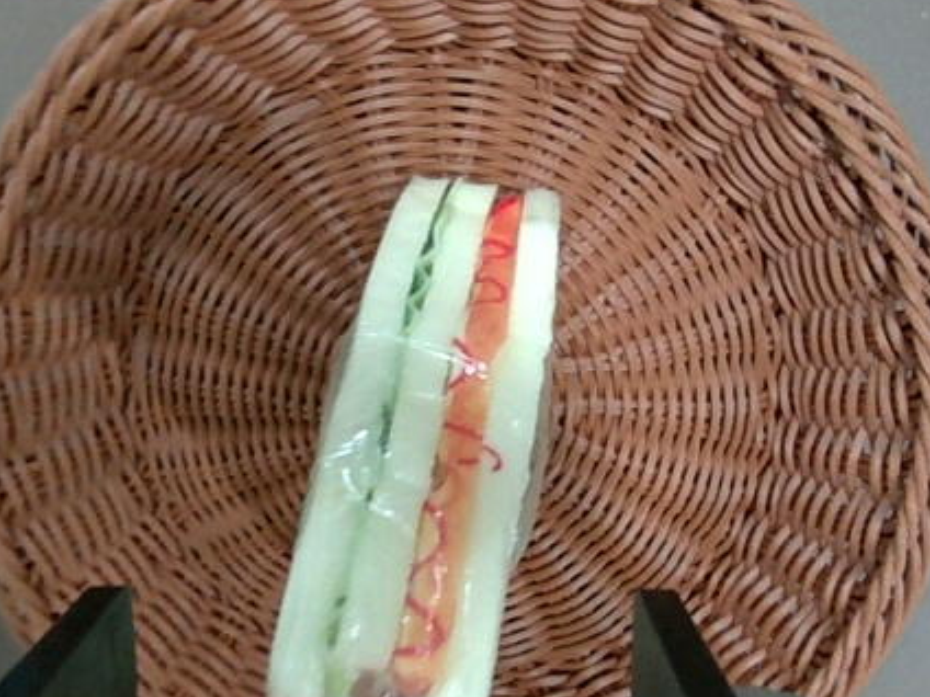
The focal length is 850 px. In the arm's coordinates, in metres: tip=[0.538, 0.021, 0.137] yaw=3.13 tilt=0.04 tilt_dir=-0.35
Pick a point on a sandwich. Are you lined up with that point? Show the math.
Sandwich: pixel (428, 474)
Where the gripper would land: (401, 549)
Gap right in the picture ≈ 0.006 m
Gap up in the picture ≈ 0.013 m
Picture right, in the arm's axes = (cos(yaw), sin(yaw)) = (cos(3.13), sin(3.13)) = (-1.000, 0.012)
Picture up, in the arm's axes = (-sin(yaw), cos(yaw)) = (-0.012, -1.000)
Move = gap right × picture right + gap up × picture up = 0.006 × (-1.000, 0.012) + 0.013 × (-0.012, -1.000) = (-0.006, -0.013) m
New position = tip + move = (0.538, 0.021) + (-0.006, -0.013) = (0.532, 0.008) m
Distance to move = √((-0.006)² + (-0.013)²) = 0.014 m
Lined up (within 0.02 m)? 0.014 < 0.02, so yes
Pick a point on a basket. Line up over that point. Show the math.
Basket: pixel (141, 362)
Where the gripper would land: (401, 549)
Gap right in the picture ≈ -0.096 m
Gap up in the picture ≈ 0.023 m
Picture right, in the arm's axes = (cos(yaw), sin(yaw)) = (cos(3.13), sin(3.13)) = (-1.000, 0.012)
Picture up, in the arm's axes = (-sin(yaw), cos(yaw)) = (-0.012, -1.000)
Move = gap right × picture right + gap up × picture up = -0.096 × (-1.000, 0.012) + 0.023 × (-0.012, -1.000) = (0.096, -0.024) m
New position = tip + move = (0.538, 0.021) + (0.096, -0.024) = (0.634, -0.003) m
Distance to move = √(0.096² + (-0.024)²) = 0.099 m
Already lined up (within 0.02 m)? 0.099 ≥ 0.02, so no
